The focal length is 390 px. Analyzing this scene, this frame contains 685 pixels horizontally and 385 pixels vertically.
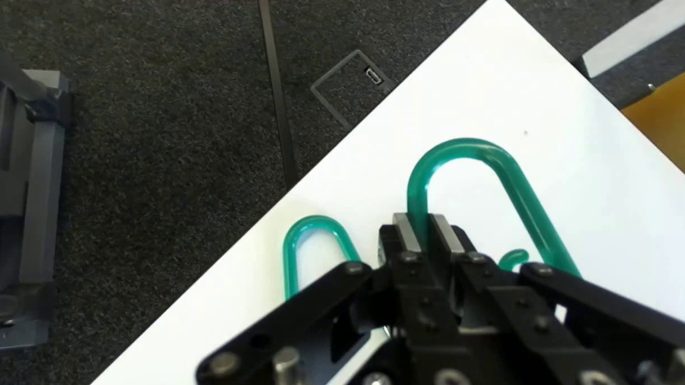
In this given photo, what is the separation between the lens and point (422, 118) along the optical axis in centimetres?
30.9

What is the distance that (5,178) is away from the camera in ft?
2.52

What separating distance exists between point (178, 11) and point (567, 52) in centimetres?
127.3

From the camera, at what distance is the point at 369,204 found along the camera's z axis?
0.28 meters

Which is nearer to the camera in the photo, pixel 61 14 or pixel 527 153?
pixel 527 153

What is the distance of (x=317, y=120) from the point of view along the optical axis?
1102 millimetres

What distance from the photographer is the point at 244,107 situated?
3.495 ft

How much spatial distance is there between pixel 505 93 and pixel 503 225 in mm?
116

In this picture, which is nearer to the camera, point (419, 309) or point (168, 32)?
point (419, 309)

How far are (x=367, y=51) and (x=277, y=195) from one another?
21.01 inches

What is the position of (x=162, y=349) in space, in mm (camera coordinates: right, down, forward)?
(-109, 96, 235)

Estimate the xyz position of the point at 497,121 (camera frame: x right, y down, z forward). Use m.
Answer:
(0.131, -0.060, 0.325)

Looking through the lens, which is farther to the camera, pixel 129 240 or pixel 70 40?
pixel 70 40

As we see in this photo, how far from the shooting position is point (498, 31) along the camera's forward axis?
346 millimetres

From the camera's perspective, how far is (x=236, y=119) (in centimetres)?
105.3

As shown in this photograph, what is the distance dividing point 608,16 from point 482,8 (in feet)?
4.78

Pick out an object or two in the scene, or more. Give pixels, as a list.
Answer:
- green plastic hanger (468, 148)

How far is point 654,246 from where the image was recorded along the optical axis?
33.0 cm
